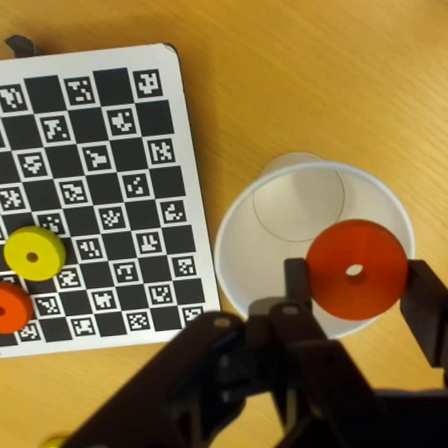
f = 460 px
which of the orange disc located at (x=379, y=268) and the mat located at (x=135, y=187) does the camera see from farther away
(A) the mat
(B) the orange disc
A
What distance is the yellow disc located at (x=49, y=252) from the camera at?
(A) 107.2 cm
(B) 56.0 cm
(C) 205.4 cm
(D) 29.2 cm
D
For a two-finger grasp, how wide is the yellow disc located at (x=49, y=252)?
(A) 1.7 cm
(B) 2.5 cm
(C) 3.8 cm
C
